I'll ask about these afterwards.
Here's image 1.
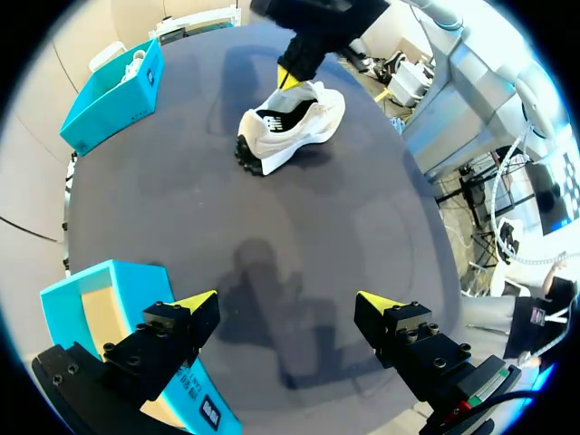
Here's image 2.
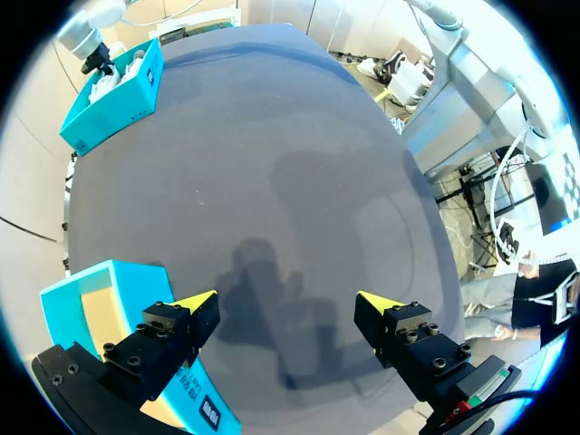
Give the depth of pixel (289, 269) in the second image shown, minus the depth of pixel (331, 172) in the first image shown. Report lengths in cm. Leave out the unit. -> -6
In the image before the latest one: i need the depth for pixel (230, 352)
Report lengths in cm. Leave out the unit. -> 26
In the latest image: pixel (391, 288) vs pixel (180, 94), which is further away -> pixel (180, 94)
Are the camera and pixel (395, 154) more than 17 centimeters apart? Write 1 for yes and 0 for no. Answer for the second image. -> 1
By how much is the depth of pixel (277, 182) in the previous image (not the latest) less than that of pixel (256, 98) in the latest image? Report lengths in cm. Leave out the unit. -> 6
